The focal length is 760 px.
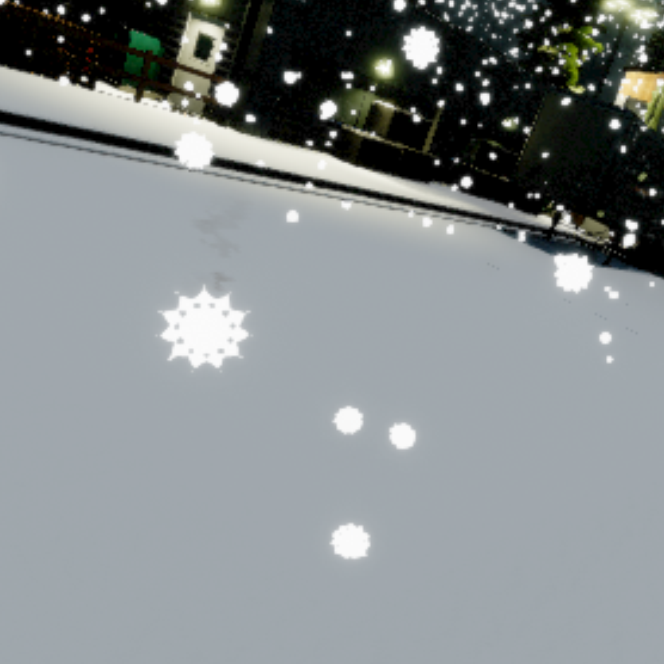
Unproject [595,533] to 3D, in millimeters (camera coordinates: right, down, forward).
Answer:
(1778, 1349, 4891)

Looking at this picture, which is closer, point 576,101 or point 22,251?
point 22,251

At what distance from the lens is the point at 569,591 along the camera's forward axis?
13.5 feet

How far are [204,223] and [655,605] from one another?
749 cm

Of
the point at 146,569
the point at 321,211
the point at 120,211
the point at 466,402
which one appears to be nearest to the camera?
the point at 146,569

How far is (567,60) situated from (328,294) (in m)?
29.0

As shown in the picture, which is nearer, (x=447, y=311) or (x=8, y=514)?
(x=8, y=514)

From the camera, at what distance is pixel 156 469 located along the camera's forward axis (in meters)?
4.23

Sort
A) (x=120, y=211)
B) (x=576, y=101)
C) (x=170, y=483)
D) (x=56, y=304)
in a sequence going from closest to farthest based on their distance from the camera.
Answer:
(x=170, y=483) < (x=56, y=304) < (x=120, y=211) < (x=576, y=101)

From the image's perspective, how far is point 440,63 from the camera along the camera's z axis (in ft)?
81.0

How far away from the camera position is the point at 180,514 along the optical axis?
389cm

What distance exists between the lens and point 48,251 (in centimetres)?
715

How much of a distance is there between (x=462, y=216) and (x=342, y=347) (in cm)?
1471

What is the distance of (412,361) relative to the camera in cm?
728

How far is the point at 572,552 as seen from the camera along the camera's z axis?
4.55m

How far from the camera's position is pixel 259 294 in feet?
25.7

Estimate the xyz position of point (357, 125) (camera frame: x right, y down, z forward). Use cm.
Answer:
(92, -632, 2345)

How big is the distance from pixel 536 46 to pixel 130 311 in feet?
106

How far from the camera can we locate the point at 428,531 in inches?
170

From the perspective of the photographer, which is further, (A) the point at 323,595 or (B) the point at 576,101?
(B) the point at 576,101

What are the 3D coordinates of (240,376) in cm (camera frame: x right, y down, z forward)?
(-61, 31, 571)

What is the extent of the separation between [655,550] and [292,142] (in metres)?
18.5

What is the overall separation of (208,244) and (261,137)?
12246 millimetres
